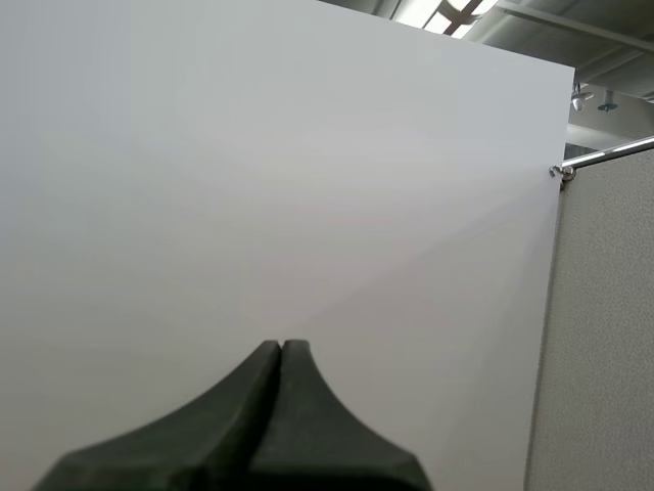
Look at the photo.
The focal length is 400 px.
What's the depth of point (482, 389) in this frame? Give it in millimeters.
Around 542 millimeters.
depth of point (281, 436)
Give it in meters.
Around 0.063 meters.
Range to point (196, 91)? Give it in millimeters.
Around 450 millimeters.
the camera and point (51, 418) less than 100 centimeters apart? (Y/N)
Y.
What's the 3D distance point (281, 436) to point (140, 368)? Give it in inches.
Around 18.3 inches.
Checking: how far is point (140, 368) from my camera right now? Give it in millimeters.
Around 460 millimeters.
